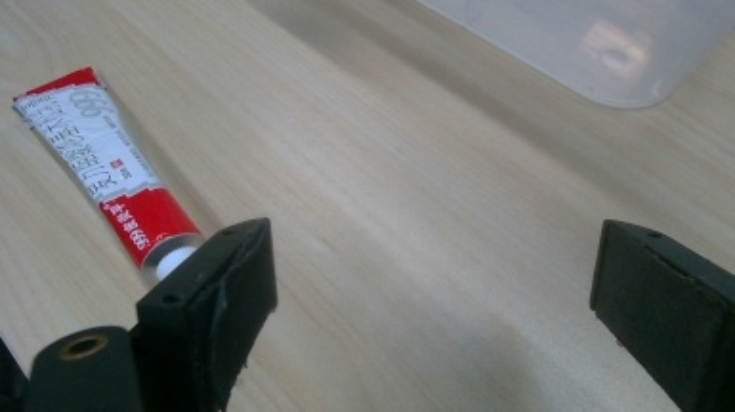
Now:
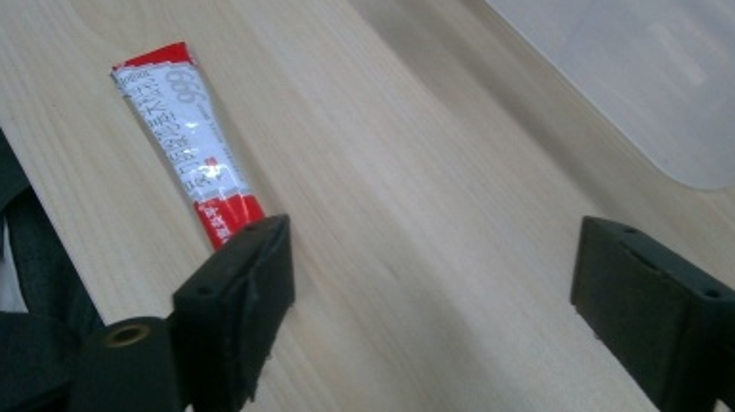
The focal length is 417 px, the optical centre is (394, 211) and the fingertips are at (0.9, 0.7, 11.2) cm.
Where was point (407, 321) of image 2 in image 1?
[350, 291]
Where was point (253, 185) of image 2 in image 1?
[166, 181]
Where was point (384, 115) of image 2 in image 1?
[301, 99]
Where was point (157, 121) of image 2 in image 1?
[59, 136]
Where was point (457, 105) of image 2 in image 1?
[374, 78]
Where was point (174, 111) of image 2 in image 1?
[78, 125]
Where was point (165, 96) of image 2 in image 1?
[67, 114]
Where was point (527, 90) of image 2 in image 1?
[442, 52]
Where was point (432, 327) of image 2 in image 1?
[379, 292]
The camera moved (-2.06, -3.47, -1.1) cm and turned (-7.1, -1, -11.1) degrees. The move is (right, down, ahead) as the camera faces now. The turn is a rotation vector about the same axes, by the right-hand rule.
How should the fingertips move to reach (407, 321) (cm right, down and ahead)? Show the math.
In image 1: (350, 291)
Lens distortion: small
With the camera's turn undone = (350, 291) rotated by (7.1, 1, 11.1) degrees = (349, 230)
Shift in y = 230 - 321 = -91 px
Pixels from centre = 230 - 211 = 19 px
Depth = (focal length * move down - pixels from centre * move ahead) / shift = (417 * (-3.47) - 19 * (-1.1)) / (-91) = (-1446.99 - (-20.9)) / (-91) = -1426.09 / (-91) = 15.7 cm
Right of the camera = (x - centre x) * depth / focal length = (407 - 394) * 15.7 / 417 = 0.5 cm
Down from the camera = (y - centre y) * depth / focal length = (321 - 211) * 15.7 / 417 = 4.1 cm
Offset = (right, down, depth) - fingertips = (0.5, 4.1, 15.7) - (0.9, 0.7, 11.2) = (-0.4, 3.4, 4.5) cm
Between the fingers? no
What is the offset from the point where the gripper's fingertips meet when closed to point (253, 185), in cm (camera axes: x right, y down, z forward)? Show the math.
In image 1: (166, 181)
Lens distortion: small
With the camera's turn undone = (166, 181) rotated by (7.1, 1, 11.1) degrees = (185, 86)
Shift in y = 86 - 185 = -99 px
Pixels from centre = 86 - 211 = -125 px
Depth = (focal length * move down - pixels from centre * move ahead) / shift = (417 * (-3.47) - (-125) * (-1.1)) / (-99) = (-1446.99 - 137.5) / (-99) = -1584.49 / (-99) = 16.0 cm
Right of the camera = (x - centre x) * depth / focal length = (253 - 394) * 16.0 / 417 = -5.4 cm
Down from the camera = (y - centre y) * depth / focal length = (185 - 211) * 16.0 / 417 = -1.0 cm
Offset = (right, down, depth) - fingertips = (-5.4, -1.0, 16.0) - (0.9, 0.7, 11.2) = (-6.3, -1.7, 4.8) cm
Between the fingers? no
